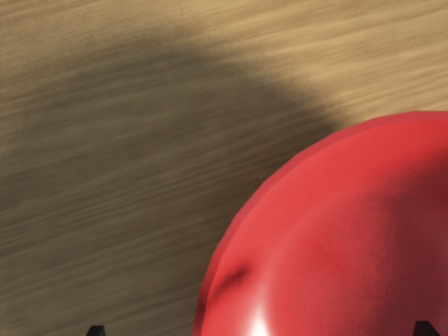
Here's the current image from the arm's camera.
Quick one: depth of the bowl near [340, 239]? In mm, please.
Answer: I'd estimate 151 mm.
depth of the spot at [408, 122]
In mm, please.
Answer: Depth: 114 mm.
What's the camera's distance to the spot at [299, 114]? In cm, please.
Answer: It's roughly 14.8 cm from the lens.
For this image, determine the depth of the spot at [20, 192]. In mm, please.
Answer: It's roughly 141 mm from the lens.
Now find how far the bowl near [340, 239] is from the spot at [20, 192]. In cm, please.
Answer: Roughly 13.3 cm in a straight line.
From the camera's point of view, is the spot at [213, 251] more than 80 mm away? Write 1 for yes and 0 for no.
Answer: 1
